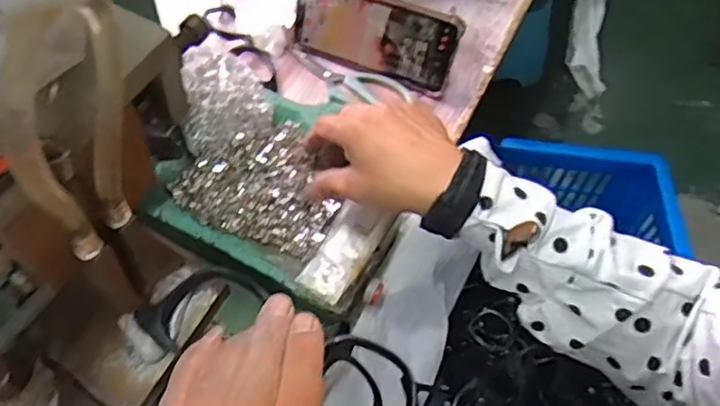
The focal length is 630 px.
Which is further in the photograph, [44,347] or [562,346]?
[562,346]

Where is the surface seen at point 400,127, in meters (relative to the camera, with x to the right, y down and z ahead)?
(0.025, -0.050, 0.420)

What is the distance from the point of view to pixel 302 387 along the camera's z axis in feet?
0.82

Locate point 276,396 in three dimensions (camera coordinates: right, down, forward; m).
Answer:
(-0.034, 0.077, 0.251)

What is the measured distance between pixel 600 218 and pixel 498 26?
327 mm

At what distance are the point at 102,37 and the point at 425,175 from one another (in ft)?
0.85

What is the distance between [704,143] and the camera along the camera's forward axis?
1577mm

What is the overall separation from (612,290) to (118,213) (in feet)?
0.97

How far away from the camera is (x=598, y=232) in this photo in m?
0.41

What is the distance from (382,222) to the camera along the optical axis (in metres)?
0.47

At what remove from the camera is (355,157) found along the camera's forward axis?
420mm

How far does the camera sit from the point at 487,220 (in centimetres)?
39.2

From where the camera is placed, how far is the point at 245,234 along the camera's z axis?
456 millimetres

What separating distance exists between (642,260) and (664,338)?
4.6cm

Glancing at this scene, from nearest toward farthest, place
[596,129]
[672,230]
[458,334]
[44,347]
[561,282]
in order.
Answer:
[44,347], [561,282], [458,334], [672,230], [596,129]

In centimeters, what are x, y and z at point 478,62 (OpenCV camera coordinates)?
(11.7, -14.4, 65.6)

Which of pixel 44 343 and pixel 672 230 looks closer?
pixel 44 343

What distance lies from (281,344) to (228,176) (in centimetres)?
24.2

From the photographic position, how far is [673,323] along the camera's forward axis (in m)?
0.40

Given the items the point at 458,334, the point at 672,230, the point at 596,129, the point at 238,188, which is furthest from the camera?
the point at 596,129

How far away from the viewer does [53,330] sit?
28.6cm

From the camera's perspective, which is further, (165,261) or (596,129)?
(596,129)
